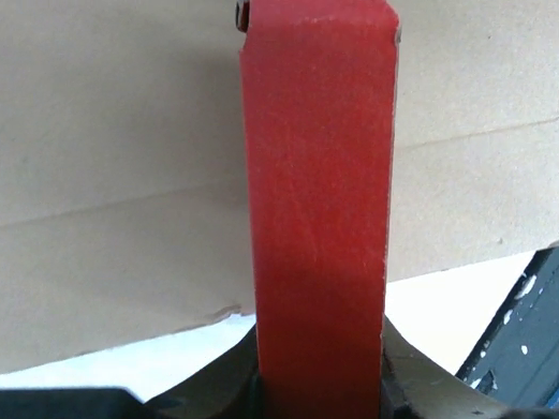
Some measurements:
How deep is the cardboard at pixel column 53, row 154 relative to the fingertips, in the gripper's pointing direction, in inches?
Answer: To be level with the cardboard at pixel column 53, row 154, the gripper must still advance 1.8 in.
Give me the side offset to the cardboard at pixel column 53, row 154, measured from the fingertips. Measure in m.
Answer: The TCP must translate sideways to align with the cardboard at pixel column 53, row 154, by 0.094 m to the left.
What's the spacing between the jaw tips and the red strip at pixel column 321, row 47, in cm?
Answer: The separation between the fingertips and the red strip at pixel column 321, row 47 measures 9.7 cm.
